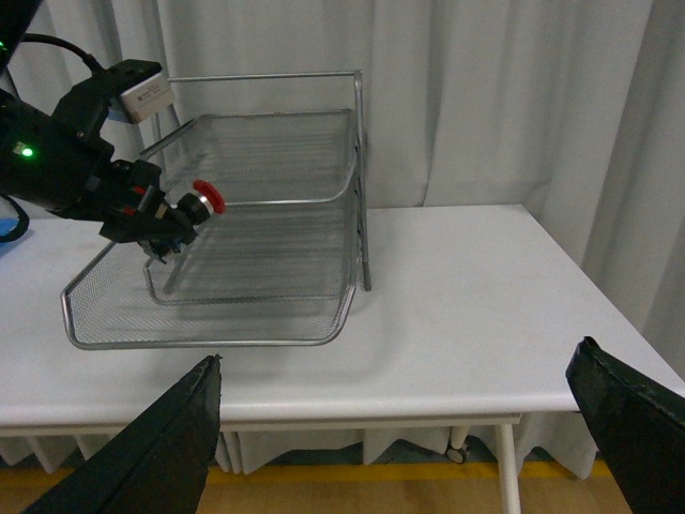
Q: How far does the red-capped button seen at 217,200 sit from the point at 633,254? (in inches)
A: 28.7 inches
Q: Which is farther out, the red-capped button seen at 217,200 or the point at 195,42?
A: the point at 195,42
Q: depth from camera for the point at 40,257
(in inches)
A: 26.8 inches
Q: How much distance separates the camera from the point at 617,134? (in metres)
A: 0.637 metres
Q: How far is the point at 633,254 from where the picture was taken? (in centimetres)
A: 75.1 centimetres
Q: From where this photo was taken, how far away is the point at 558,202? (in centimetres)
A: 72.5 centimetres
